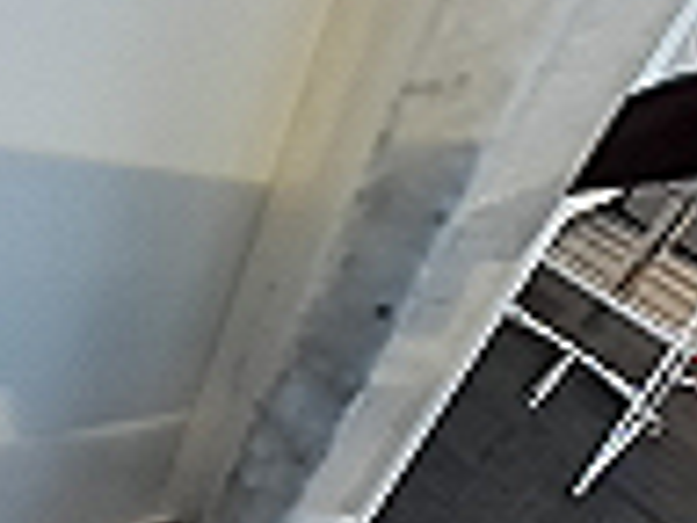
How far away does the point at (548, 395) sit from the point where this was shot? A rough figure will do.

2.1 m

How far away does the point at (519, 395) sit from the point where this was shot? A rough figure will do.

2.0 m

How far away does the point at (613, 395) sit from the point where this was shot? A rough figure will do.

2.2 m

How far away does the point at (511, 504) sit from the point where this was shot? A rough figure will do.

1.6 m

